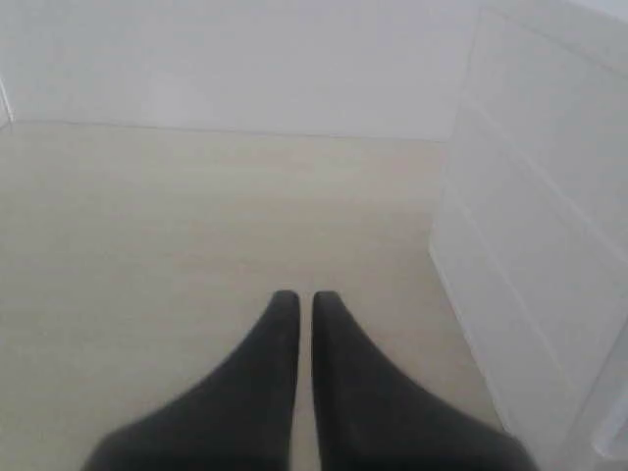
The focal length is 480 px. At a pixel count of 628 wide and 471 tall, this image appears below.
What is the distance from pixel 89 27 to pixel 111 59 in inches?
1.31

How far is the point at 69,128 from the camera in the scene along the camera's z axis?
52.3cm

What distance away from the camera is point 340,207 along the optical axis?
1.329 ft

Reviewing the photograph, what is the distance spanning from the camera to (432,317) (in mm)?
303

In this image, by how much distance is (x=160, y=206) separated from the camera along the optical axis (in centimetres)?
39.7

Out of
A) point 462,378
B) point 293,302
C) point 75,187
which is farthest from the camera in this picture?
point 75,187

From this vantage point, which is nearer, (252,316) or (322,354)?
(322,354)

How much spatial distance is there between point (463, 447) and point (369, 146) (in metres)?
0.46

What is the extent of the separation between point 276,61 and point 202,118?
0.10 m

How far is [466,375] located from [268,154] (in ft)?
0.96

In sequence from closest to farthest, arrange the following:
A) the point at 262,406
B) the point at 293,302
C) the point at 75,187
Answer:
the point at 262,406 < the point at 293,302 < the point at 75,187

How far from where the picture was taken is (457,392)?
26.0 centimetres

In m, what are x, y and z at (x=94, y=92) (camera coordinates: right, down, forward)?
(-0.228, -0.126, 0.511)

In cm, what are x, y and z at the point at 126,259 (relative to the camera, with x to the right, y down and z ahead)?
(-12.9, 3.2, 33.7)

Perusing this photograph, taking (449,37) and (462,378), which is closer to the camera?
(462,378)

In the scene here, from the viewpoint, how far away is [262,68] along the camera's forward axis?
49.5 cm

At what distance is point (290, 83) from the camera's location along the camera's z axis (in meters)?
0.50

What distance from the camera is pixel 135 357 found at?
26.8 centimetres

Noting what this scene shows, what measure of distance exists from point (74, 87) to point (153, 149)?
0.11 metres

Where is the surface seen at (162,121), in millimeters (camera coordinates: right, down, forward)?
(-162, -100, 527)

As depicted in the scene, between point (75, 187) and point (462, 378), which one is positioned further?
point (75, 187)

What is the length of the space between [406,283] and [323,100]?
25.4 cm

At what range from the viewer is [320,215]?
39.4 cm
